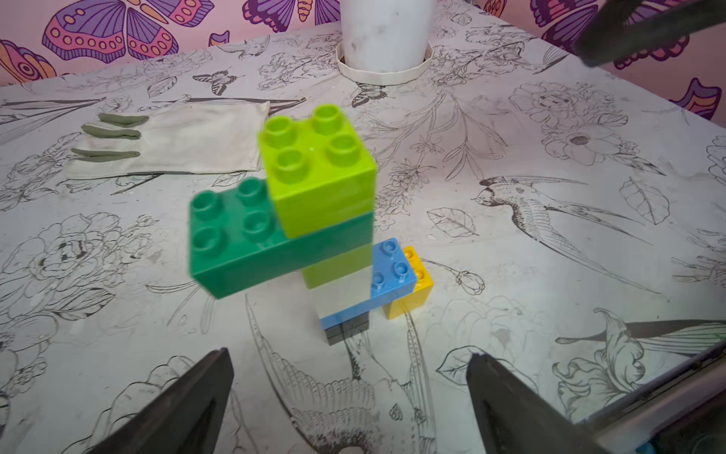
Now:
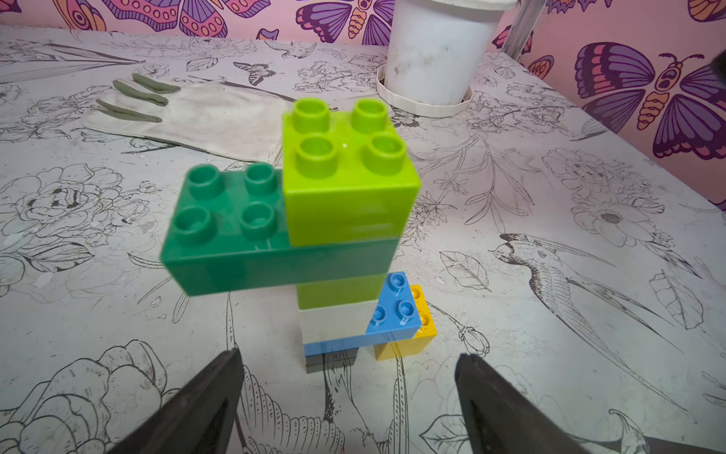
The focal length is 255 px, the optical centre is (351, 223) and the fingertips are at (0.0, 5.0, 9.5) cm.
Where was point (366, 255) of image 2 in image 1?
[352, 231]
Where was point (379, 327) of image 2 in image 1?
[381, 289]
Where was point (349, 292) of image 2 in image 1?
[346, 265]
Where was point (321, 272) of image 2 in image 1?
[318, 254]
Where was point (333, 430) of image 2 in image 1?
[363, 385]
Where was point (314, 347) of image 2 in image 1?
[330, 320]
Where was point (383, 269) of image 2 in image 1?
[369, 239]
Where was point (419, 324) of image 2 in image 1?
[415, 278]
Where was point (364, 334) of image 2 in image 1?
[370, 298]
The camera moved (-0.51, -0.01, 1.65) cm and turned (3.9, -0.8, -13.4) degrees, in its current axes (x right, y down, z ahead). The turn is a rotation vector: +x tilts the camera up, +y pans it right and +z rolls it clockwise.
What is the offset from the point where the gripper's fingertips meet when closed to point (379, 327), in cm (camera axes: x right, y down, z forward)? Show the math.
In image 1: (381, 289)
Lens distortion: small, but non-square pixels can throw off triangulation
Depth ≈ 13.2 cm
Right of the camera ≈ 1.4 cm
Down from the camera ≈ 5.1 cm
From the fingertips = (right, down, depth) - fingertips = (1.4, 5.1, 13.2) - (0.0, 5.0, 9.5) = (1.4, 0.1, 3.7) cm
Would closing now pinch that exact spot? no
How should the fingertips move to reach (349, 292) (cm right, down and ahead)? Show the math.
In image 1: (346, 265)
Lens distortion: small
Corrected for the turn = (346, 265) rotated by (-3.9, 0.8, 13.4) degrees = (338, 281)
Parallax in x = 338 - 349 = -11 px
Pixels from centre = 338 - 351 = -13 px
Depth = (focal length · move right - pixels from centre · move ahead) / parallax = (255 · (-0.51) - (-13) · 1.65) / (-11) = (-130.05 - (-21.45)) / (-11) = -108.6 / (-11) = 9.9 cm
Right of the camera ≈ -0.1 cm
Down from the camera ≈ 2.5 cm
From the fingertips = (right, down, depth) - fingertips = (-0.1, 2.5, 9.9) - (0.0, 5.0, 9.5) = (-0.1, -2.5, 0.4) cm
Would closing now pinch that exact spot? no
